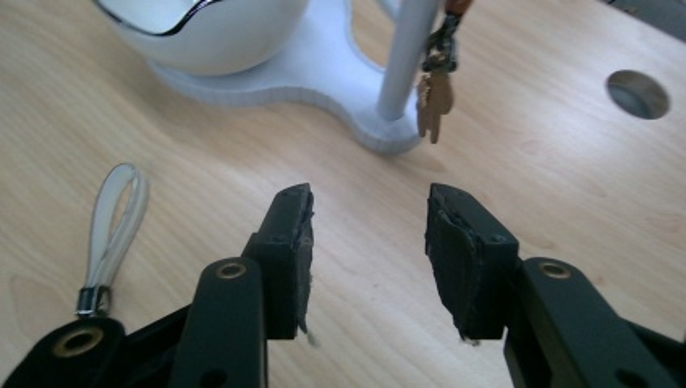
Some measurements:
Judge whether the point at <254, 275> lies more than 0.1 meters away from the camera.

no

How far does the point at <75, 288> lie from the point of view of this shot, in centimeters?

Close to 19.7 centimeters.

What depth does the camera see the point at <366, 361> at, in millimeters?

It's 189 millimeters away.

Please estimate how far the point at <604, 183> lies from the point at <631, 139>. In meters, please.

About 0.049 meters, straight-line.

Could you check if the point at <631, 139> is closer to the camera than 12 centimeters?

no

